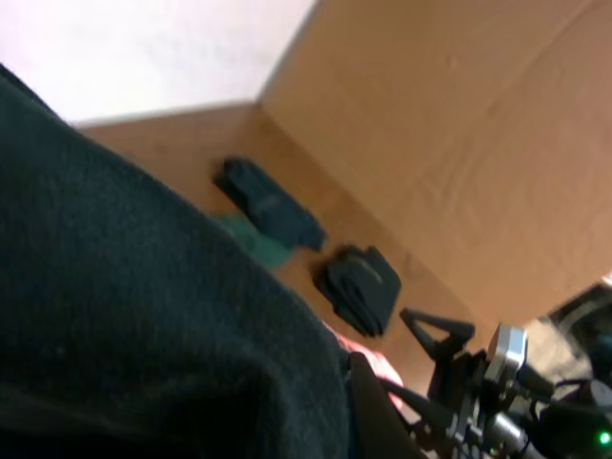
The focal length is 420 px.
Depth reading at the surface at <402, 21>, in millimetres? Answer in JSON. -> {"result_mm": 841}
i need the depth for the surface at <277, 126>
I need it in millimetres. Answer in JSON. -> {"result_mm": 1051}
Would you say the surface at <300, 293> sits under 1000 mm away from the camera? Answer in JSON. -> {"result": true}
